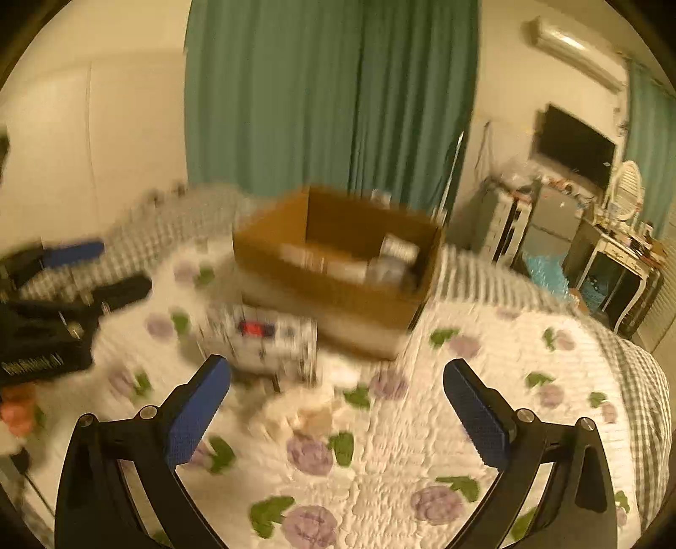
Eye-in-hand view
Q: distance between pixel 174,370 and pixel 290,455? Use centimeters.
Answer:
About 16.9 centimeters.
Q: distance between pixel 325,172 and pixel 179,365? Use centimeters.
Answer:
About 169.1 centimeters.
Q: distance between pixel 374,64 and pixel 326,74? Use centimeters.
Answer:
About 62.1 centimeters.
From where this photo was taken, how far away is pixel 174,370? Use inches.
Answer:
It's about 10.1 inches away.
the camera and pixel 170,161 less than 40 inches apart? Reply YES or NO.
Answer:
YES.
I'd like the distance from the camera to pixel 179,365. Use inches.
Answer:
The camera is 10.3 inches from pixel 179,365.
